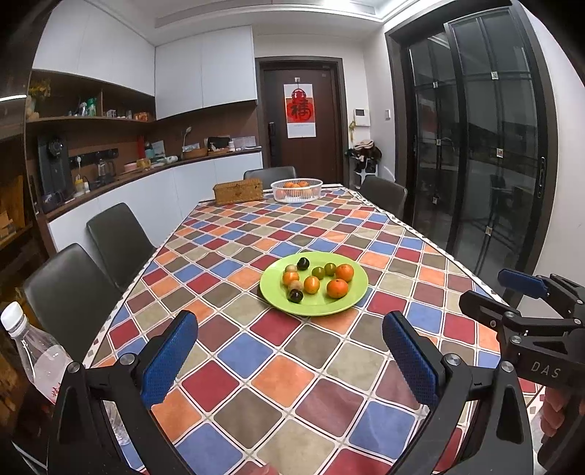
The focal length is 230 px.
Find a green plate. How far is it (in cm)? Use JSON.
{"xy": [347, 303], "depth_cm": 37.8}
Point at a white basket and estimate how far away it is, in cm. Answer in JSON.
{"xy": [297, 190], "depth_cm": 102.3}
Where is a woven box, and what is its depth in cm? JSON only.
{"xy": [237, 190], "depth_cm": 110.1}
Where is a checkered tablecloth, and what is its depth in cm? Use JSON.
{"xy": [256, 350], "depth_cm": 32.4}
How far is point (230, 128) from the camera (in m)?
2.06
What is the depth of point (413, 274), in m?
0.46
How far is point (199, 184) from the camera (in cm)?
201.1
